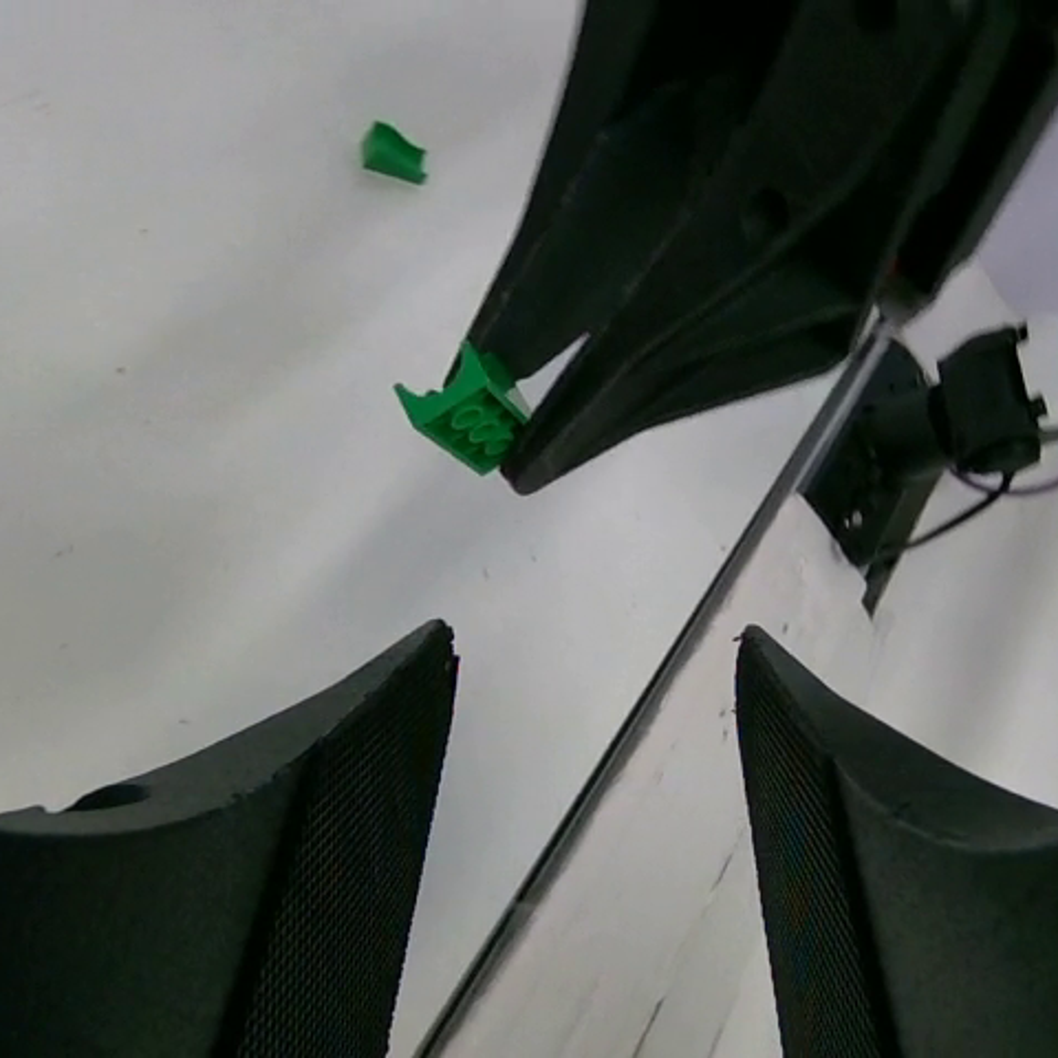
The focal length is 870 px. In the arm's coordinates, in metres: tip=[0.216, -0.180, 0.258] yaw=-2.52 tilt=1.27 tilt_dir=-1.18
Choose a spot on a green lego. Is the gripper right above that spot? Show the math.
Green lego: pixel (474, 417)
Where the gripper would land: (237, 727)
Offset right in the image ~ -0.020 m, ignoring height (the point only appears right of the landing spot because of the viewpoint)
Offset up in the image ~ 0.040 m
Image right, in the arm's axes = (cos(yaw), sin(yaw)) = (cos(-2.52), sin(-2.52)) = (-0.813, -0.582)
Image up, in the arm's axes = (-sin(yaw), cos(yaw)) = (0.582, -0.813)
Move = offset right * image right + offset up * image up = -0.020 * (-0.813, -0.582) + 0.040 * (0.582, -0.813) = (0.040, -0.021) m
Target = tip + move = (0.216, -0.180) + (0.040, -0.021) = (0.256, -0.201) m
Length of the move = sqrt(0.040**2 + (-0.021)**2) = 0.045 m
Lined up (within 0.02 m)? 0.045 >= 0.02, so no
